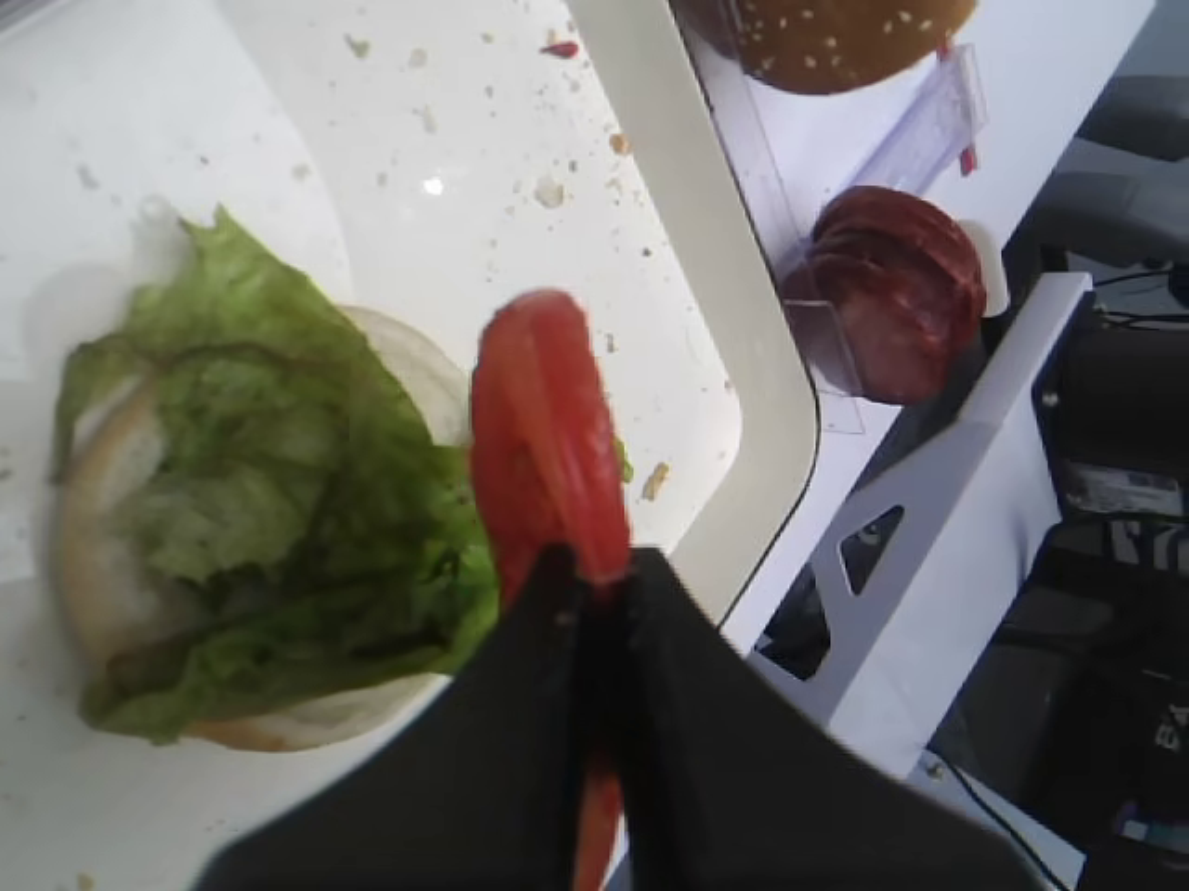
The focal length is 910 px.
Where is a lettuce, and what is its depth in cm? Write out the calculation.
Location: (262, 503)
Edges: (192, 259), (303, 700)
Span in the image = √((303 - 192)² + (700 - 259)²) = 455 px
Real span ≈ 8.1 cm
Distance from the camera = focal length · real span / span in the image = 910 · 8.1 / 455 = 16.2 cm
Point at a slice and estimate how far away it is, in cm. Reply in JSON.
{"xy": [543, 448], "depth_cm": 11.2}
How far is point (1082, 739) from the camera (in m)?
2.717
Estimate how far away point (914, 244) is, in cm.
27.9
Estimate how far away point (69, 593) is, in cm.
15.6
